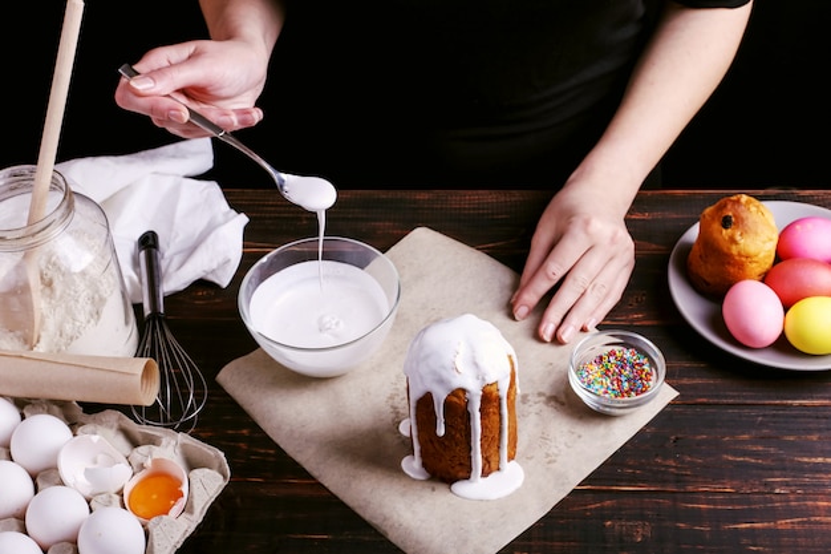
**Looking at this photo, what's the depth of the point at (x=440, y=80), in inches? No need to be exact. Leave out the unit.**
54

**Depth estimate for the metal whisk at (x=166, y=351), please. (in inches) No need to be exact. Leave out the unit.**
46

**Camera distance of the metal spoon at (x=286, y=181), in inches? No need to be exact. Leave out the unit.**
47

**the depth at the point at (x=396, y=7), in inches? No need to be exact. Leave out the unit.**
52

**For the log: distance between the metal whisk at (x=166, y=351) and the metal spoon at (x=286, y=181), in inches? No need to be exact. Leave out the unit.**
7

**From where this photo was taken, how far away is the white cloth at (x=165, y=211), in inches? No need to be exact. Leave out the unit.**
51

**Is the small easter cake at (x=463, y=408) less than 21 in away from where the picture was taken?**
nope

